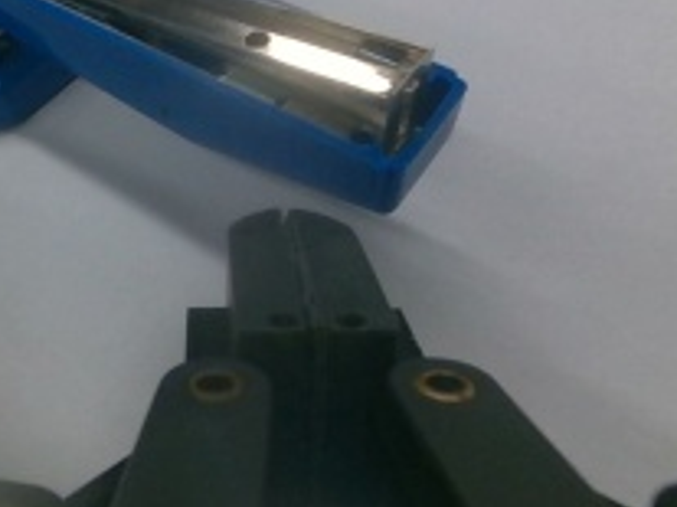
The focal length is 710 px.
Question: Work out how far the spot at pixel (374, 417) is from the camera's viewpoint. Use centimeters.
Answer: 8 cm

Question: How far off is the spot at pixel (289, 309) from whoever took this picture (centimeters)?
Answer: 8 cm

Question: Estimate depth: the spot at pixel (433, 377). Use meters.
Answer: 0.07 m

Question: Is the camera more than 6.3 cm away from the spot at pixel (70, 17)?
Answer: yes

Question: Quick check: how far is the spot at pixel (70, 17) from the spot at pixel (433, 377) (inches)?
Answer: 4 in

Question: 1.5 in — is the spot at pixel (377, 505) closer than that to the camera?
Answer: no

